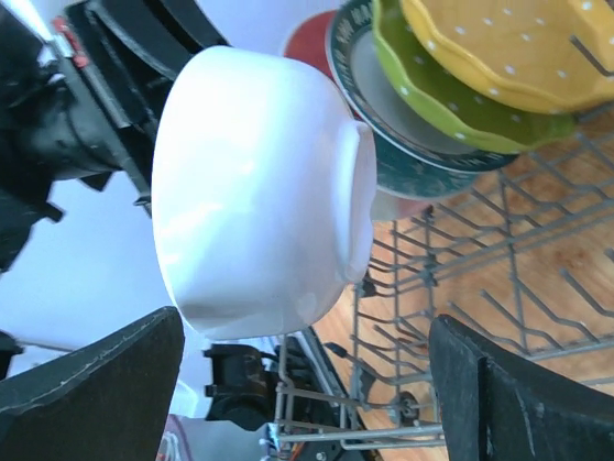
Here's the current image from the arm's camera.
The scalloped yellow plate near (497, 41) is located 0.295 meters from the end effector's fingertips.
